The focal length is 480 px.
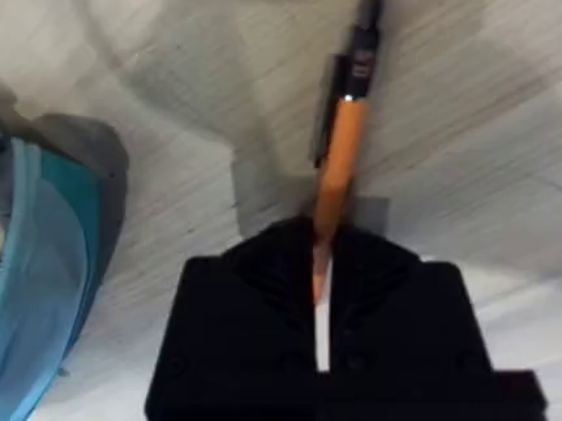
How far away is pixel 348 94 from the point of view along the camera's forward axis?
164mm

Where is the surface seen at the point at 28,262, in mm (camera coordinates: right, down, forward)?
(-80, 16, 158)

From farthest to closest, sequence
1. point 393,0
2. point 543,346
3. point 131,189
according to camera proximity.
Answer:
point 543,346 > point 131,189 > point 393,0

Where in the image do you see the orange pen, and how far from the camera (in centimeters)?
(343, 140), 17.9 centimeters

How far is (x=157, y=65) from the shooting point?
171 millimetres

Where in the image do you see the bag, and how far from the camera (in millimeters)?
[33,276], 162 millimeters

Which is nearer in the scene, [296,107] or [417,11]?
[417,11]

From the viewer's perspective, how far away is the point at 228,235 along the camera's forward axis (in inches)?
8.41

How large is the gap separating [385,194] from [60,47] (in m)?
0.131

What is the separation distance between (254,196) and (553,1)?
12.7cm

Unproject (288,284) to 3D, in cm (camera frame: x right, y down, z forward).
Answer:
(0.3, 2.5, 16.3)

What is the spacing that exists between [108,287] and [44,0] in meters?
0.133

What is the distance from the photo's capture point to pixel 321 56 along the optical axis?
16.2cm

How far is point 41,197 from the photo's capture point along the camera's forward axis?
16.3cm

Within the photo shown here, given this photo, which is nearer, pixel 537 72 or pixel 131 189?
pixel 537 72

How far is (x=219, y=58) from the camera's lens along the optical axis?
167 millimetres

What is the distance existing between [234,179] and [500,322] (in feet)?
0.485

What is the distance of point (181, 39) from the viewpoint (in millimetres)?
165

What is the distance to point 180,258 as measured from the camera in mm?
225
